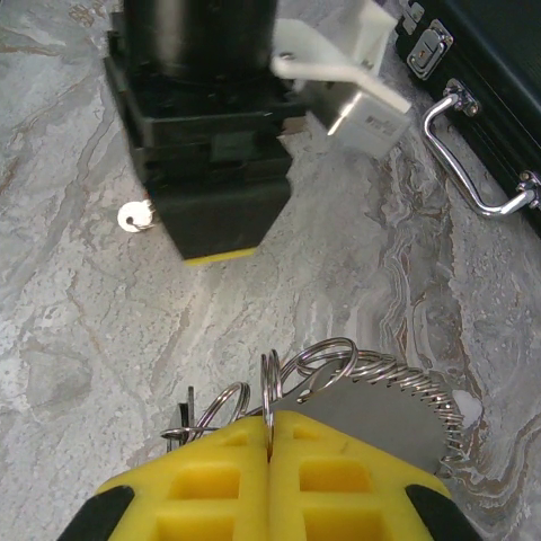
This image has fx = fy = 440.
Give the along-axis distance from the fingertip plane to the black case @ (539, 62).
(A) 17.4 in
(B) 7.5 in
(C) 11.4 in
(C)
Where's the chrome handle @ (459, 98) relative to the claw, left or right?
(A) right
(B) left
(A)
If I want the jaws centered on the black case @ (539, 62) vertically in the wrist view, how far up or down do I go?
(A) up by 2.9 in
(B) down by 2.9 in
(A)
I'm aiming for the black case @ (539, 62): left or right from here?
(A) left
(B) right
(B)
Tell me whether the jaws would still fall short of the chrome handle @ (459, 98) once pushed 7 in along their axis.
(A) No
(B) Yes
(B)
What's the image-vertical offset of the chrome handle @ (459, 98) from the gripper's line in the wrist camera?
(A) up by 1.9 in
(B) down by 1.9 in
(A)
